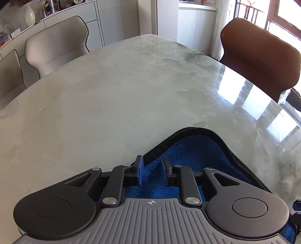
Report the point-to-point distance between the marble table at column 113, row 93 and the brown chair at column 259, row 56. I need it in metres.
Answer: about 0.680 m
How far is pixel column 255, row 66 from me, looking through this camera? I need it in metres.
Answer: about 0.512 m
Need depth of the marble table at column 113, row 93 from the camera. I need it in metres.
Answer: about 0.262 m
